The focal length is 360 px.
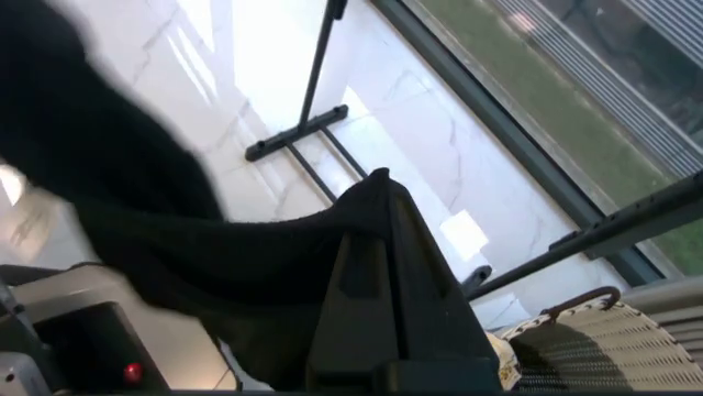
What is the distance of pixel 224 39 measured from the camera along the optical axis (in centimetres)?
129.3

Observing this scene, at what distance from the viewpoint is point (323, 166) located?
1.144 meters

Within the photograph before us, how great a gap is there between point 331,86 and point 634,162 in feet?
3.465

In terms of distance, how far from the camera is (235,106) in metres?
1.170

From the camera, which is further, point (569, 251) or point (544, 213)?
point (544, 213)

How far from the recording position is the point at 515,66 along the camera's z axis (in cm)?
131.4

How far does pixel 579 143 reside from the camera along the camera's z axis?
1255 millimetres

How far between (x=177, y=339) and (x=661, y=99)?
4.552 ft

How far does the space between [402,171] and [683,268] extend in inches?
38.98

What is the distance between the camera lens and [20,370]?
1.215 ft

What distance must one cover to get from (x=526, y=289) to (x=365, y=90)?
894 millimetres

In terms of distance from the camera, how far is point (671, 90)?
100.2 centimetres

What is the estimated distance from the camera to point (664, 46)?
976 millimetres

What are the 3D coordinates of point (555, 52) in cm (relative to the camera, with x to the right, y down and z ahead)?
(69.2, -49.9, 118.9)

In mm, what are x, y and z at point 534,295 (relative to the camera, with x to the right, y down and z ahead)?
(590, 306, 1135)

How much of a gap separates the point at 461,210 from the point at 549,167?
0.430 metres

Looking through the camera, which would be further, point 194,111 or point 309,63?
point 309,63

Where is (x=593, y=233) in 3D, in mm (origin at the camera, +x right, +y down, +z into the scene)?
(411, 57, 595)

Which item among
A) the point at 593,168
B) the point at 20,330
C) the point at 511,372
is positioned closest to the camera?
the point at 20,330

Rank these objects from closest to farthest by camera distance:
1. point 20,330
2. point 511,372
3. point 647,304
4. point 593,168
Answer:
point 20,330
point 511,372
point 647,304
point 593,168

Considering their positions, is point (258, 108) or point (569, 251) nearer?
point (569, 251)

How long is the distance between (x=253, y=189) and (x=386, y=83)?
0.699 m

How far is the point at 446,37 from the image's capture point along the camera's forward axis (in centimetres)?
147.3
